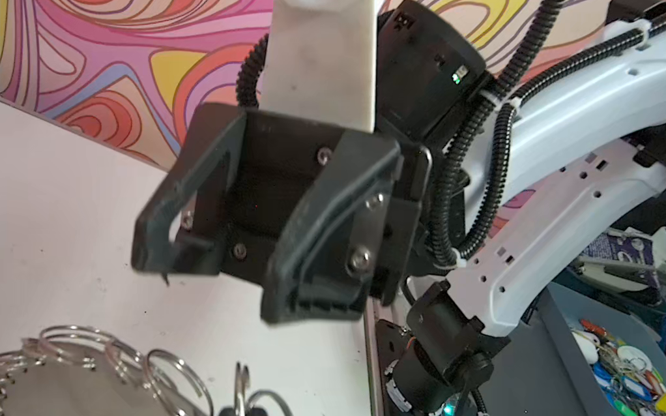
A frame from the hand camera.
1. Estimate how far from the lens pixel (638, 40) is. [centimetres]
Depth: 36.3 cm.
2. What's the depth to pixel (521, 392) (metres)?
0.678 m or so.
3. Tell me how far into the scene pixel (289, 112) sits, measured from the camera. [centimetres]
About 18.6 cm from the camera.
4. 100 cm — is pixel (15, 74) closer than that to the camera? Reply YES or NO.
YES
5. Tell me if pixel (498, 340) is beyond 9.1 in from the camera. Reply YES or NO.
YES
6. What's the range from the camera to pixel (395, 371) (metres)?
The depth is 0.545 m.
